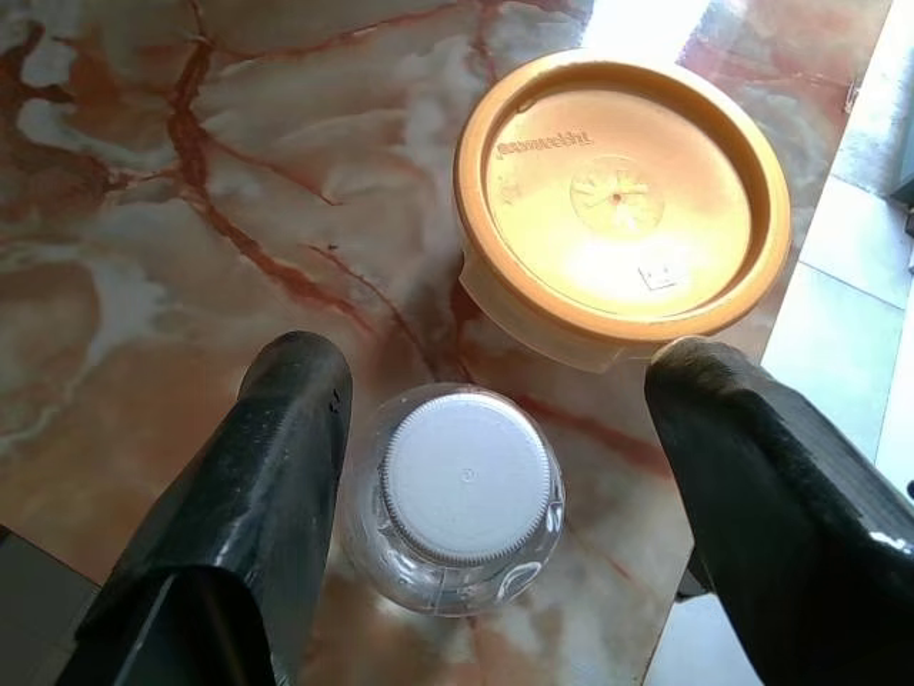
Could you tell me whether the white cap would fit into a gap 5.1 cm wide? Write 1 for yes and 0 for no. 1
